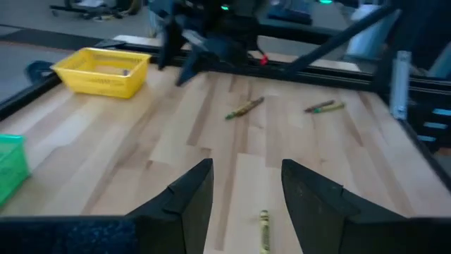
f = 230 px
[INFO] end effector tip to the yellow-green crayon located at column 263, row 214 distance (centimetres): 19.4
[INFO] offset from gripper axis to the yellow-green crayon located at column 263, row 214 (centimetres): 3.4 to the right, 13.8 down
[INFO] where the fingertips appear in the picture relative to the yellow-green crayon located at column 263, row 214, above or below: above
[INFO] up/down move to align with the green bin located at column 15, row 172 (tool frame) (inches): 3.6 down
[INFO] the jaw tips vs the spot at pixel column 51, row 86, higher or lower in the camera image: lower
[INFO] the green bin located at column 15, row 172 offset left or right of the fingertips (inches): 10.7 to the left
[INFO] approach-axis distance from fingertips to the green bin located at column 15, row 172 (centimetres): 14.7
